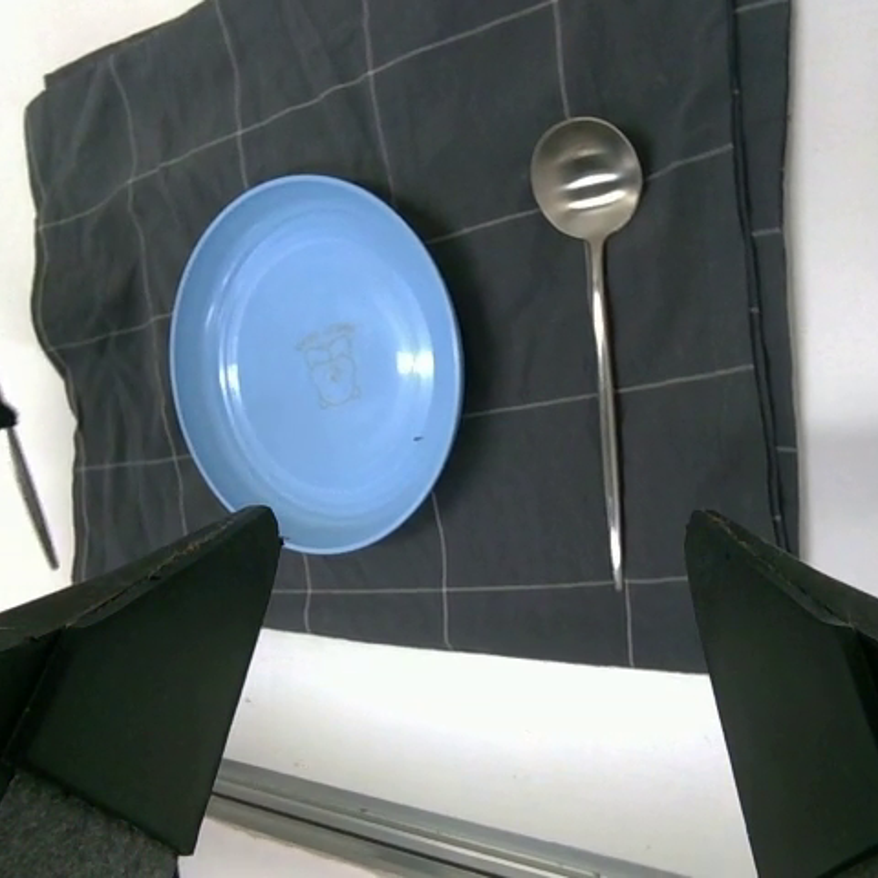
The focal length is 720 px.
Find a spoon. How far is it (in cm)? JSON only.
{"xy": [586, 165], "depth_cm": 30.5}
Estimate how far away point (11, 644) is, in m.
0.076
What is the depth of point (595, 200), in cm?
31.1
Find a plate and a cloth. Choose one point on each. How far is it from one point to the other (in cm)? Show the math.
Plate: pixel (317, 348), depth ≈ 40.3 cm
Cloth: pixel (423, 101), depth ≈ 35.3 cm
Gap across the image ≈ 13.3 cm
Depth gap = 40.3 - 35.3 = 5.0 cm
Distance = √(gap across the image² + depth gap²) = √(13.3² + 5.0²) = 14.2 cm
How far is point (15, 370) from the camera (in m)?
0.543
